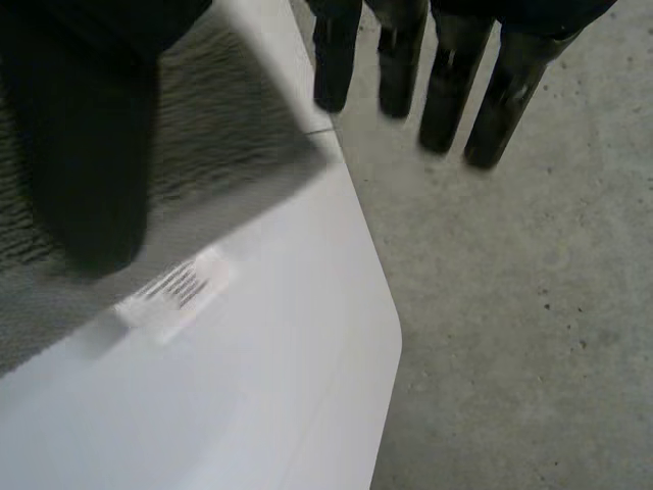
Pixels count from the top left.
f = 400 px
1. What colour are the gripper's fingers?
Black.
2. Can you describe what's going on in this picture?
Dark robotic fingers reach in from the top, close to a grey textured cloth with a white tag printed with dark lines. The cloth is over a smooth white surface with an angled edge. Beyond that edge is a bare, speckled grey floor that looks like concrete.
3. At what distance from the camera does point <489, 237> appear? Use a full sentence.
Seen from the camera, point <489, 237> lies at a depth of 55.1 centimeters.
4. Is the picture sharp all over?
No, the cloth and its tag look blurry, while the floor is somewhat clearer.
